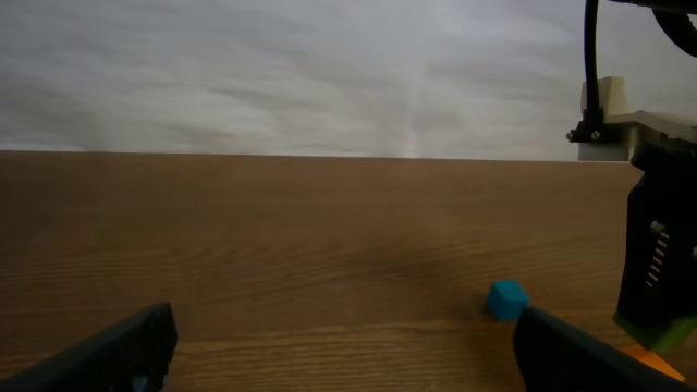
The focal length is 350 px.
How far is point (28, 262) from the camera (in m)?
0.347
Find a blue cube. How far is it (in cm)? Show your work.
Position in the image: (509, 298)
Endpoints: (508, 280), (508, 319)
Size in the image = 319 − 280 = 39 px
Actual size ≈ 3.7 cm
Distance from the camera = focal length × actual size ÷ size in the image = 350 × 3.7 ÷ 39 = 33.2 cm
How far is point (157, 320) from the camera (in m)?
0.091
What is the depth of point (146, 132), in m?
0.578
